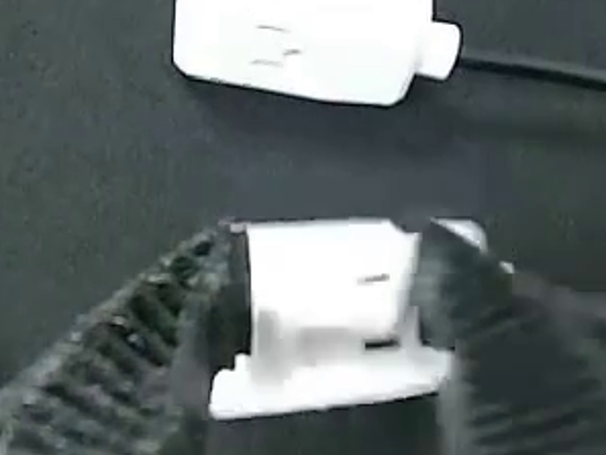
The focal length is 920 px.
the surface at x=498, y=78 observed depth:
8.0 inches
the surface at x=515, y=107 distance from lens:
7.9 inches
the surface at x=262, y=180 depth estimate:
7.4 inches
